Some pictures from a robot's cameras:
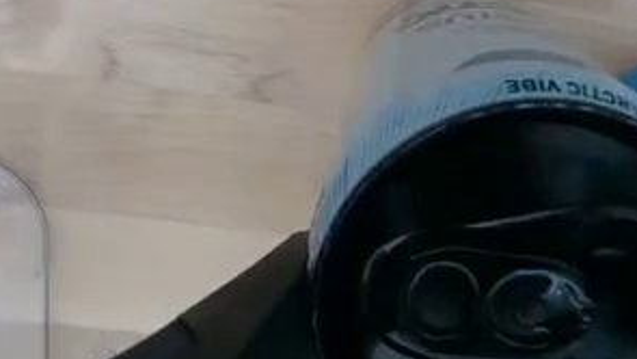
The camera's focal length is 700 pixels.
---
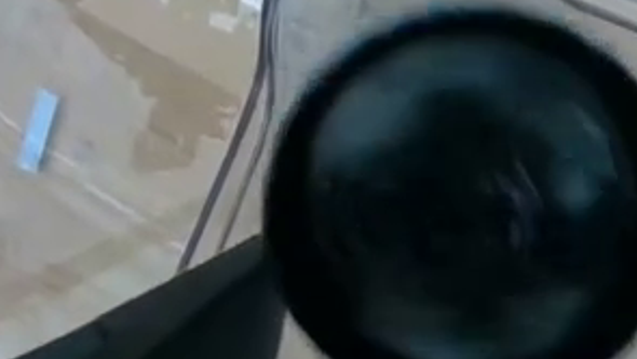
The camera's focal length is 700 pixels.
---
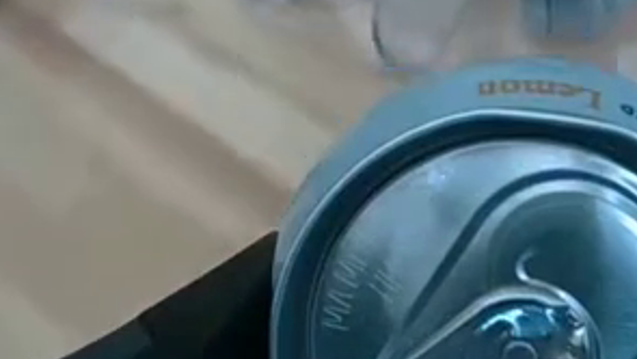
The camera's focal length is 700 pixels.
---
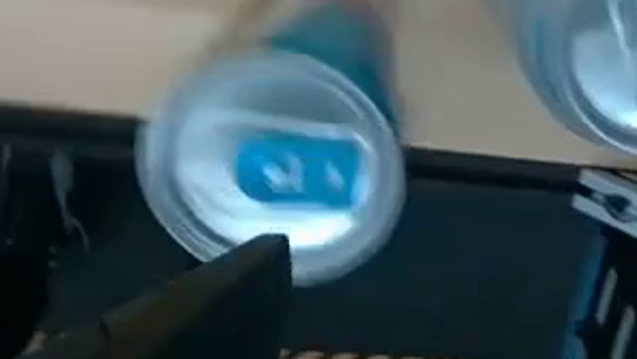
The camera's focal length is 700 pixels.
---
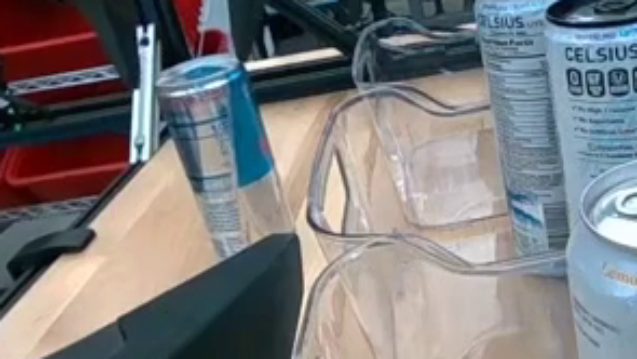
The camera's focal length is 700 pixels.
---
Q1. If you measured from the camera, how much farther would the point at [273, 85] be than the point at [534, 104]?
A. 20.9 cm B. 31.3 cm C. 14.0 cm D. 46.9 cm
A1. D.

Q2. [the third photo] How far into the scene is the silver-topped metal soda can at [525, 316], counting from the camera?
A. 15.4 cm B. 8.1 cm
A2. B.

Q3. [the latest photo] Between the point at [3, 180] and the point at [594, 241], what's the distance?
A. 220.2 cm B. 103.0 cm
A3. A.

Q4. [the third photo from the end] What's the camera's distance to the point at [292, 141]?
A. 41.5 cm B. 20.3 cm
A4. A.

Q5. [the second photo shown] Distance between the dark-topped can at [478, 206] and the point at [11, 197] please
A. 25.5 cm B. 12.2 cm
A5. A.

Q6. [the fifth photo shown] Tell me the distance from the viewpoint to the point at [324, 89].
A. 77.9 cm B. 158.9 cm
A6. A.

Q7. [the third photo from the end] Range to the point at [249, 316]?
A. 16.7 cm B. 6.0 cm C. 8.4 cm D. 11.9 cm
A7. C.

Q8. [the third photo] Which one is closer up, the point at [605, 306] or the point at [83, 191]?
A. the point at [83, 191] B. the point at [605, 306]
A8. B.

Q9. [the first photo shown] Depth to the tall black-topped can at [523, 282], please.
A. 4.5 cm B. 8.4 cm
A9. B.

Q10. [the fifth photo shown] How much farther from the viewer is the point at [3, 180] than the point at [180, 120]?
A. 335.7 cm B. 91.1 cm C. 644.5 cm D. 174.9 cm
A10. D.

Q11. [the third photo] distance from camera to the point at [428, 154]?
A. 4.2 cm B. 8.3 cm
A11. B.

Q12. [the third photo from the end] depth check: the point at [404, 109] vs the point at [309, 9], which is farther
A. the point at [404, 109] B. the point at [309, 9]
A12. B.

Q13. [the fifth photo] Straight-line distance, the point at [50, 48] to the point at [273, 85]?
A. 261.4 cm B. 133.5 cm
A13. B.

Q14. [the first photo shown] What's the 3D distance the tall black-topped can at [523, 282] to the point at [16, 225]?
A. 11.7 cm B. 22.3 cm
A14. B.

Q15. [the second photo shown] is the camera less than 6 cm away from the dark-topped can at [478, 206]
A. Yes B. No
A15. B.

